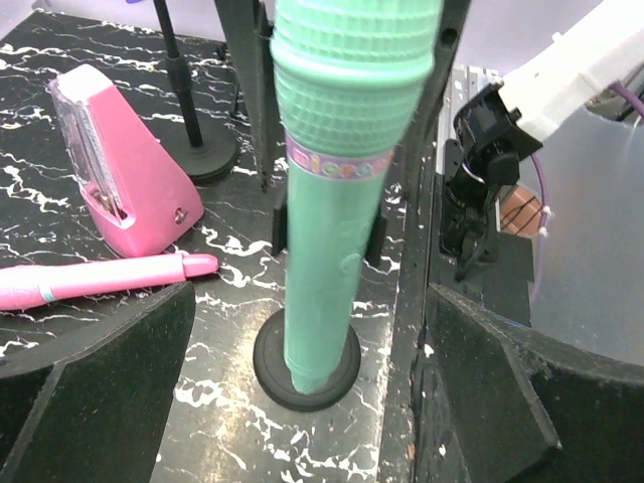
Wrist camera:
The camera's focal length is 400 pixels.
In the direction the gripper is pointing, how far off is the pink microphone located at (27, 286)? Reply in plain English.
Close to 13.4 cm.
I need the distance from the fingertips to the mint green microphone located at (354, 59). Reply in plain English.
About 8.4 cm straight-line.
What side-to-side motion aligns the claw with the pink microphone located at (27, 286)? Reply in plain English.
28.4 cm to the left, more or less.
